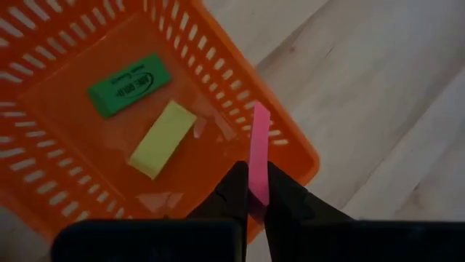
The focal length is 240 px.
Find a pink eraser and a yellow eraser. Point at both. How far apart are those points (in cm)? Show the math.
Pink eraser: pixel (259, 145), depth: about 9.5 cm
Yellow eraser: pixel (163, 138), depth: about 15.1 cm
Offset in the image plane: about 5.6 cm
Depth offset = 15.1 - 9.5 = 5.6 cm
Straight-line distance = sqrt(offset in the image plane^2 + depth offset^2) = sqrt(5.6^2 + 5.6^2) = 7.9 cm
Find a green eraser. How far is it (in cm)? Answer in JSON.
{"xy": [130, 86], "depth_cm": 14.5}
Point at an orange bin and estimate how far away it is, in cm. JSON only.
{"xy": [217, 59], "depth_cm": 12.7}
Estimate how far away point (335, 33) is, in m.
0.196
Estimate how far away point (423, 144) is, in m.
0.228
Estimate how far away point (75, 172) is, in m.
0.135
